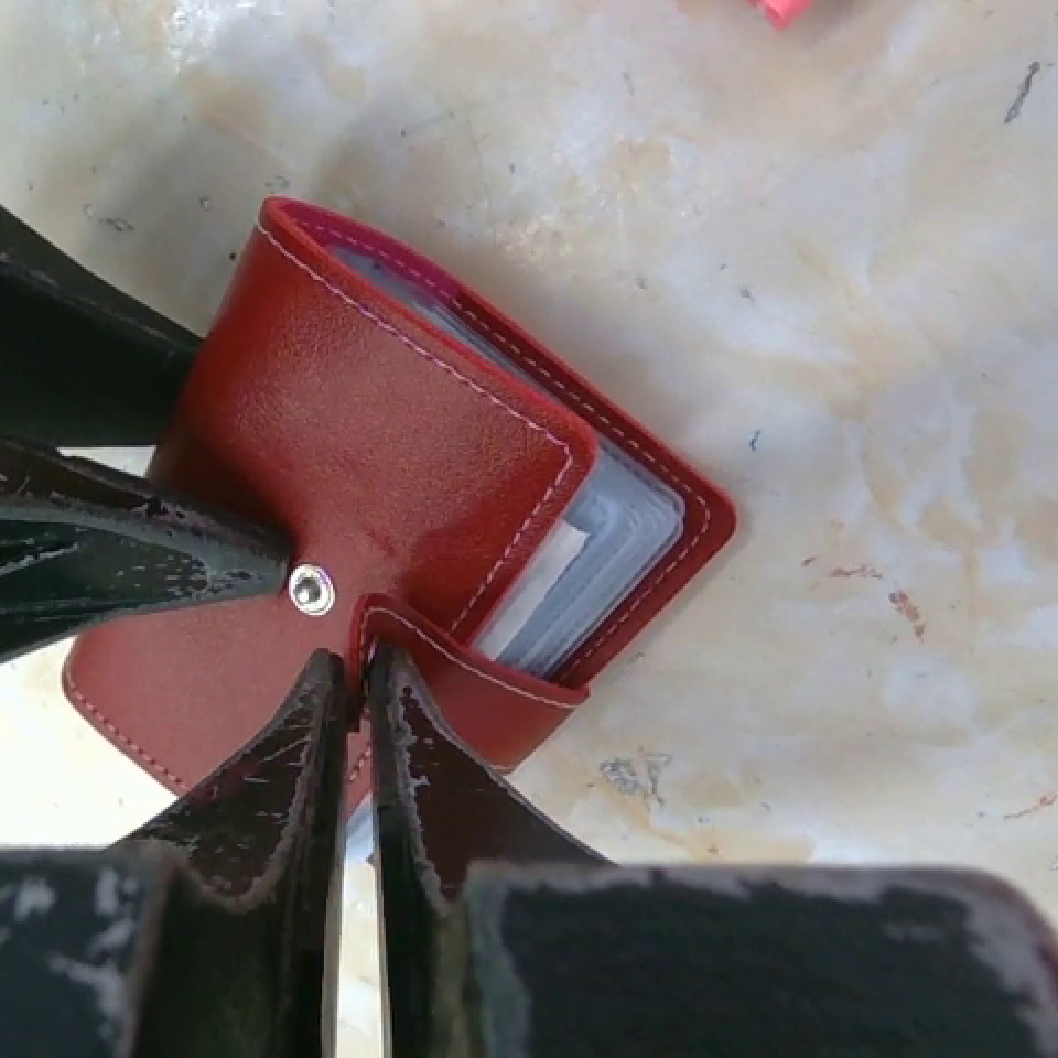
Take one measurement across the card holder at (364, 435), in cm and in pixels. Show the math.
Actual size ≈ 10.3 cm
Edge pixels: (167, 784), (526, 335)
Size in pixels = √((526 - 167)² + (784 - 335)²) = 575 px
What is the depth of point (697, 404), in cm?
14.8
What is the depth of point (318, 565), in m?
0.152
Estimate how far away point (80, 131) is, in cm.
17.6
